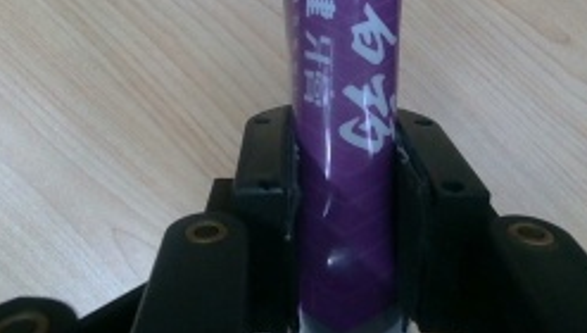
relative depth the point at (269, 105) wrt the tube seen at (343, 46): 16.2 cm
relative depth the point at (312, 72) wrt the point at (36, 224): -14.4 cm
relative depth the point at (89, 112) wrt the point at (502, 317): 16.4 cm
